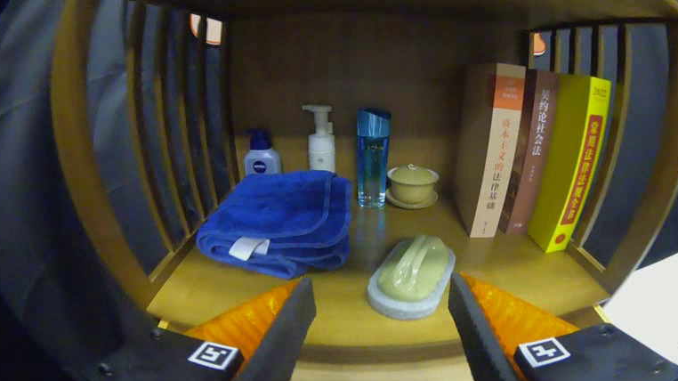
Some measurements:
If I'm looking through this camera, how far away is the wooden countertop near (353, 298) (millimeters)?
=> 300
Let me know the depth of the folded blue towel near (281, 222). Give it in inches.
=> 13.6
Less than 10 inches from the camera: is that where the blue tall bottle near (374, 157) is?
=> No.
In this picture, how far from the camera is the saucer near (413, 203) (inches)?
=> 18.9
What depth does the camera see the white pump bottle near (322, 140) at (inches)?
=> 18.7
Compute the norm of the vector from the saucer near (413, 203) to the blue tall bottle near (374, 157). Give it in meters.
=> 0.112
